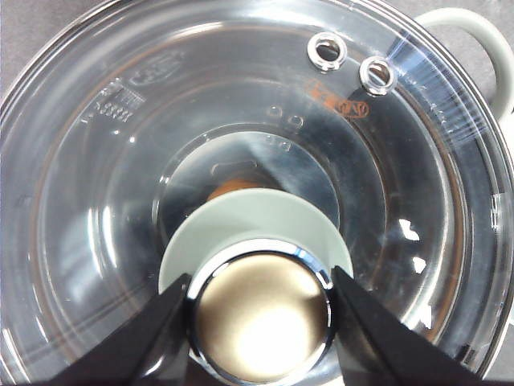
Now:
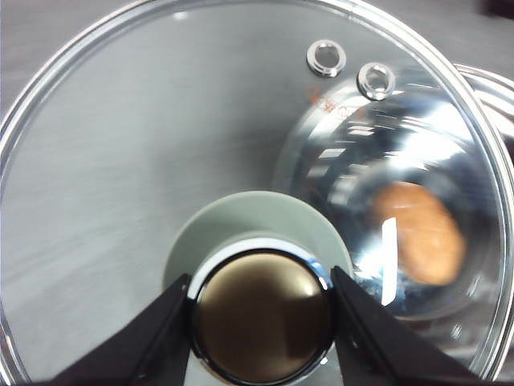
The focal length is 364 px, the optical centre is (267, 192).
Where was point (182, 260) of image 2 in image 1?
moved
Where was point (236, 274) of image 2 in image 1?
moved
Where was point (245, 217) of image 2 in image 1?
moved
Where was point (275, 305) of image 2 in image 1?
moved
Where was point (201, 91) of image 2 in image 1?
out of view
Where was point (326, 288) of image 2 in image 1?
moved
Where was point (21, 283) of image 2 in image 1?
out of view
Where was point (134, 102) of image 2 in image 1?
out of view
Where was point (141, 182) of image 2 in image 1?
out of view
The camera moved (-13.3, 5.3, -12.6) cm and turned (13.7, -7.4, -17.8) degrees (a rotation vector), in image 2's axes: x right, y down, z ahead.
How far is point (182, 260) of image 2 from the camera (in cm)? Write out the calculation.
Match in image 1: it moved, so can't triangulate
Depth by eye ≈ 12.7 cm
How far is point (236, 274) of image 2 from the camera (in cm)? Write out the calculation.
Match in image 1: it moved, so can't triangulate
Depth by eye ≈ 10.1 cm
